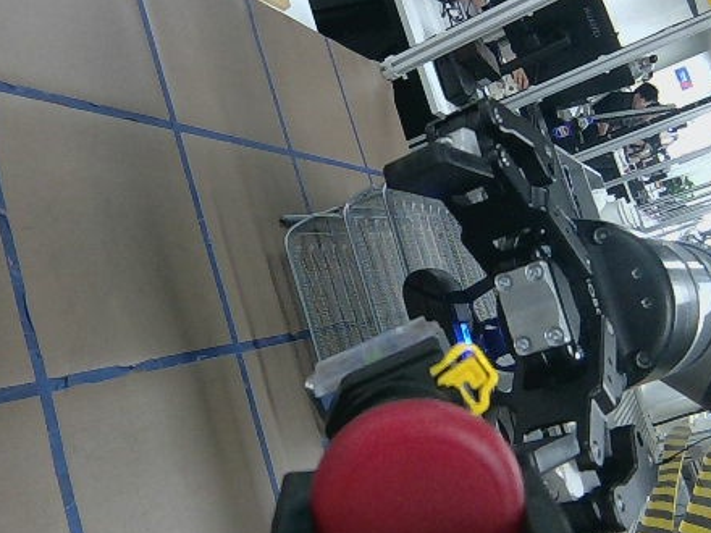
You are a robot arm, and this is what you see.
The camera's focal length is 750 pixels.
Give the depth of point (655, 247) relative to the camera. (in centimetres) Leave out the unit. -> 31.8
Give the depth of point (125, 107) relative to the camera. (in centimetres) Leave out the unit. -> 70.9
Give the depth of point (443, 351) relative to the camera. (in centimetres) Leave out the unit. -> 17.8
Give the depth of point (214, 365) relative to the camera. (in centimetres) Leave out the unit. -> 70.9
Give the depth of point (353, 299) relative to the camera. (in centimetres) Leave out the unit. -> 96.4
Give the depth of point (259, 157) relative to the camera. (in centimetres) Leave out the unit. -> 90.5
